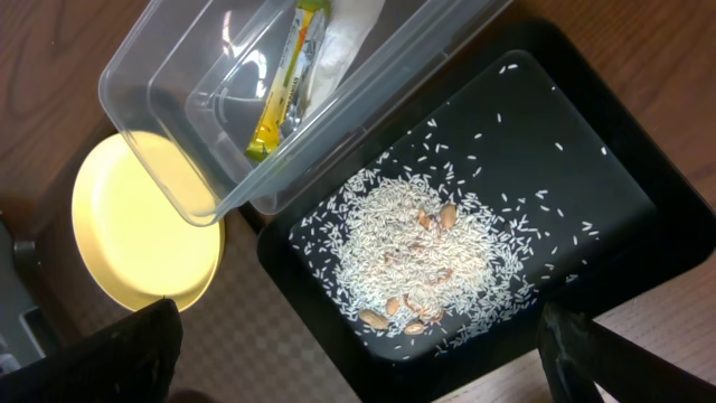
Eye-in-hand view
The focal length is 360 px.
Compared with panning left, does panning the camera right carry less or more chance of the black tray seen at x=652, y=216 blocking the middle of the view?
More
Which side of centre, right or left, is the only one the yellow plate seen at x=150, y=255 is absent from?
Right
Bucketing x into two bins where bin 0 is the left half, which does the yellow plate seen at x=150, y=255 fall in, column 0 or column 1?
Column 0
